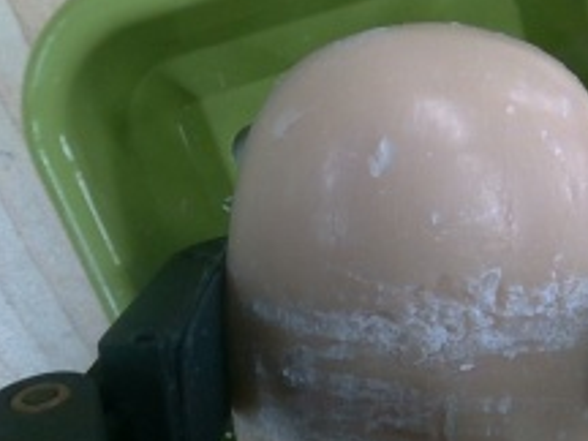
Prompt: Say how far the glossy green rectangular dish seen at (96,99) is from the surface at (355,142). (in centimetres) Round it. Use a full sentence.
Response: The straight-line distance between the glossy green rectangular dish seen at (96,99) and the surface at (355,142) is 4 cm.

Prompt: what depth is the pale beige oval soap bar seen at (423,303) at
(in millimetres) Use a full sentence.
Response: The pale beige oval soap bar seen at (423,303) sits 71 mm from the camera.

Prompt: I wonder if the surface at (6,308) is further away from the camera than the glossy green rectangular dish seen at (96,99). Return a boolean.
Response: true

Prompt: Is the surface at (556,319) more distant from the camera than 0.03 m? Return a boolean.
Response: true

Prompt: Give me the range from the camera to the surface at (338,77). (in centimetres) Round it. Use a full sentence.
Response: Seen from the camera, the surface at (338,77) lies at a depth of 7 cm.

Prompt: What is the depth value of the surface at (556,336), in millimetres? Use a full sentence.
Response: Relative to the camera, the surface at (556,336) sits at a depth of 72 mm.

